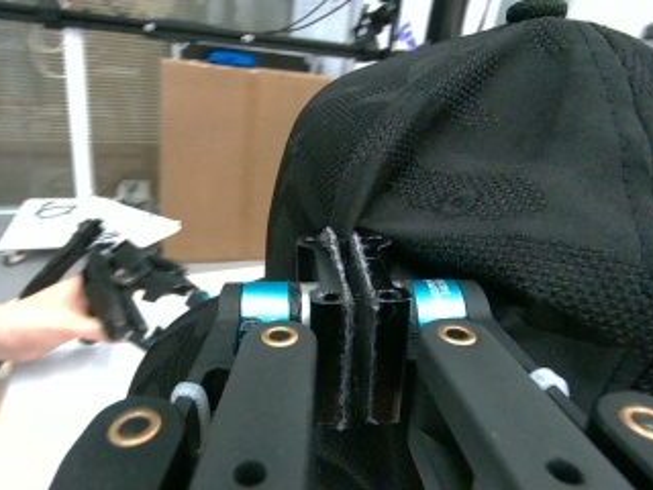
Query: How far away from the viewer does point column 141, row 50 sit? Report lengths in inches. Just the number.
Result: 74.1
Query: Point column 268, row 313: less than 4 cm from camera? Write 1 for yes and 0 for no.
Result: 0
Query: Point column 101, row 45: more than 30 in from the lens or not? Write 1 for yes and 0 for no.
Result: 1
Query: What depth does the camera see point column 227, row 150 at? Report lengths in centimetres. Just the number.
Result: 187.4
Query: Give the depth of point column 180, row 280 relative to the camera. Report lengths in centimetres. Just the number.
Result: 46.5
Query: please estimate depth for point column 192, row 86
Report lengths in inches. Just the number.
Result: 68.3
